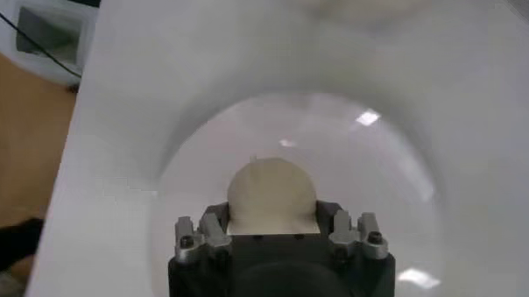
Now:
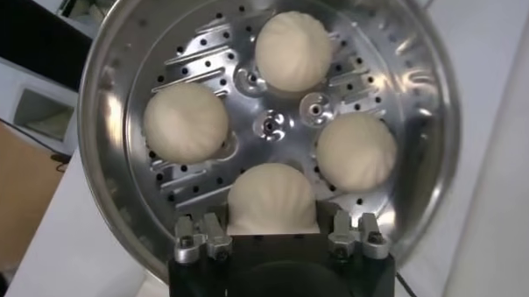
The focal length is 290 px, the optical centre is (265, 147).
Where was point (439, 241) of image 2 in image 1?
out of view
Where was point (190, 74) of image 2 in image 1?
out of view
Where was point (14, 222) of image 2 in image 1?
[41, 174]
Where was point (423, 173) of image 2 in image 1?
out of view
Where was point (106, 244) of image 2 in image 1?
[178, 57]
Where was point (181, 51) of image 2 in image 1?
out of view
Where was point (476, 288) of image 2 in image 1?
out of view
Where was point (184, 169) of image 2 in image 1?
out of view
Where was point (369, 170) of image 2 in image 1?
out of view
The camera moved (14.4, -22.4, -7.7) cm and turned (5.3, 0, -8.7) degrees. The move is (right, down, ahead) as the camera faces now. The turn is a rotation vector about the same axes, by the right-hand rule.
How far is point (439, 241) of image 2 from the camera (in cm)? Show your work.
Same point in image 1: out of view, so can't triangulate
Estimated depth ≈ 44.6 cm
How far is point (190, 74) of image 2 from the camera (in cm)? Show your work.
Same point in image 1: out of view, so can't triangulate
Estimated depth ≈ 29.1 cm
